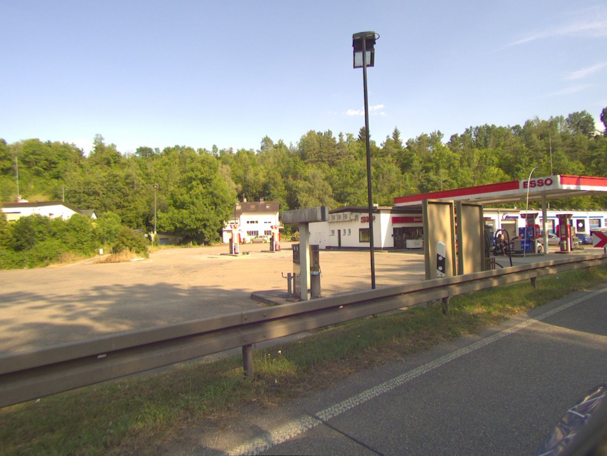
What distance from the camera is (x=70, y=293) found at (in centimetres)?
1290

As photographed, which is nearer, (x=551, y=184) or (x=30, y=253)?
(x=551, y=184)

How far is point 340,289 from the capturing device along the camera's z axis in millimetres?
12774

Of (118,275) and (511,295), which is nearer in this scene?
(511,295)

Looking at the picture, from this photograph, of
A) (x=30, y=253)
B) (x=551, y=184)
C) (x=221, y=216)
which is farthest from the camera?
(x=221, y=216)

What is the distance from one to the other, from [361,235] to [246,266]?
20360mm

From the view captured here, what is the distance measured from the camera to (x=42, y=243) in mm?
38942

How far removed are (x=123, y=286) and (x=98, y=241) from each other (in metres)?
38.9

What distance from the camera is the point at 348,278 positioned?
15.6 metres

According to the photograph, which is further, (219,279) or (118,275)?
(118,275)

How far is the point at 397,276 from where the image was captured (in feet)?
53.0

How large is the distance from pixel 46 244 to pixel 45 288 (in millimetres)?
29876

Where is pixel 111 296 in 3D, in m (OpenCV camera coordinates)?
(-6.30, 2.18, 11.99)

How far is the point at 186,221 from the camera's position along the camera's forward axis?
64753mm

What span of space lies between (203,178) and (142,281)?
2229 inches

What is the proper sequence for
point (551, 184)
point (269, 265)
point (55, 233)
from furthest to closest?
point (55, 233)
point (551, 184)
point (269, 265)

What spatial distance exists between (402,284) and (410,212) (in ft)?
91.6

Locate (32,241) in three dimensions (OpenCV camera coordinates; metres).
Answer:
(-29.41, 1.46, 39.03)

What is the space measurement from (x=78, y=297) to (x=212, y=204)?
188 feet

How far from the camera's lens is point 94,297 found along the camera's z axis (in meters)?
12.0

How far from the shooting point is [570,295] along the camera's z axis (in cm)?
841

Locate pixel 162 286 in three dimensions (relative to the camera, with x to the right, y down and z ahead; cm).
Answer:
(-554, 221, 1452)

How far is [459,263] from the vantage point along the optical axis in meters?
8.59
